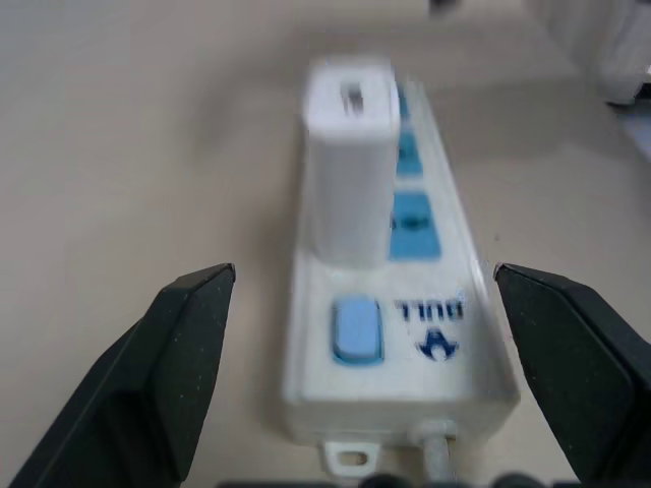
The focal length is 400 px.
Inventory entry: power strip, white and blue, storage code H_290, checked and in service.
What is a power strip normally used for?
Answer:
Powering several devices from one outlet.
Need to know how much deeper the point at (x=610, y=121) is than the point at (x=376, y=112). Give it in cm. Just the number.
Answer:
14.4
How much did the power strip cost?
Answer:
Can't tell from the photo.
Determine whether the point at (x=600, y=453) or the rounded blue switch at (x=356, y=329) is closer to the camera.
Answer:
point at (x=600, y=453)
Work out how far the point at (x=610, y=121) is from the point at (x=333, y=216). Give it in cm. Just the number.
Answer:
22.4
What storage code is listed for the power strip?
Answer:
The storage code listed is H_290.
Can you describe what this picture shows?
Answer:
A white power strip with blue sockets and a blue switch lies on a pale surface, with a white adapter plugged into it and dark gripper fingers on either side.
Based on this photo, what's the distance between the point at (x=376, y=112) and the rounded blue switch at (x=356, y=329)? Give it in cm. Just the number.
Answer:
5.7
